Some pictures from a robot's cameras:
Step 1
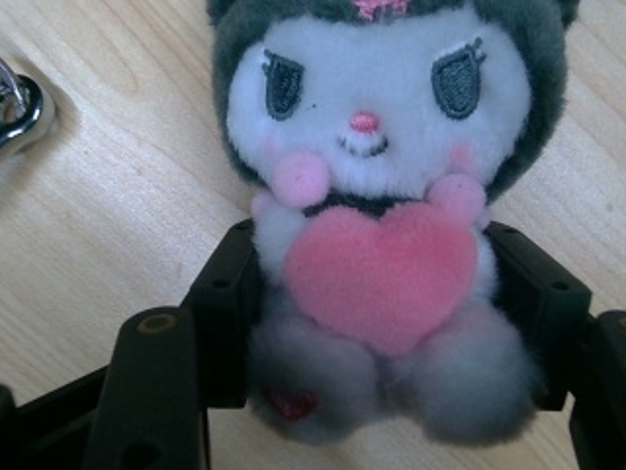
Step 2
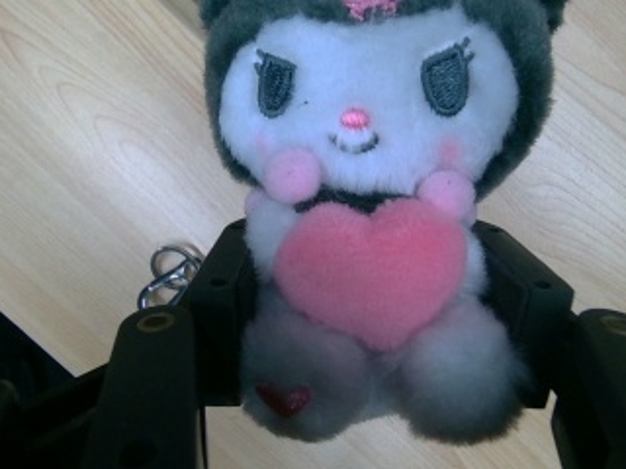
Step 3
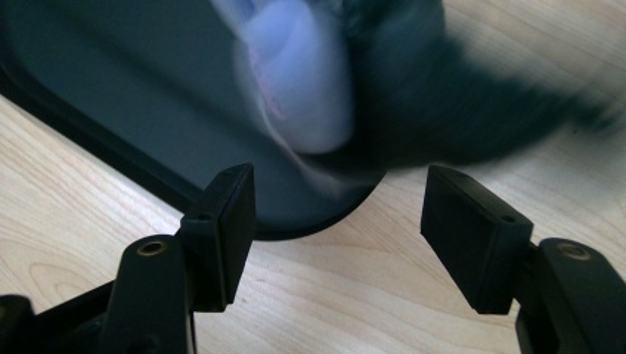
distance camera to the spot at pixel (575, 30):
19.3 cm
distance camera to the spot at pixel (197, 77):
20.3 cm
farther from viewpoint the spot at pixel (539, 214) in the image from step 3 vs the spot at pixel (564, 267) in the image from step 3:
the spot at pixel (539, 214) in the image from step 3
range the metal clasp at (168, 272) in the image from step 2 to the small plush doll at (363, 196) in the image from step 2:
21.0 cm
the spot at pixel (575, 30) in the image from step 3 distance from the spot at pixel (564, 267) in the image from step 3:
20.1 cm
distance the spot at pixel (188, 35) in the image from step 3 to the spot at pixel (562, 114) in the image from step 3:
23.7 cm
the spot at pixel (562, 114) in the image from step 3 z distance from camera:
19.1 cm
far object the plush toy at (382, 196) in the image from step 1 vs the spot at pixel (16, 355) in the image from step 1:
the spot at pixel (16, 355) in the image from step 1
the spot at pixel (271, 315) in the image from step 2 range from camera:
7.9 cm
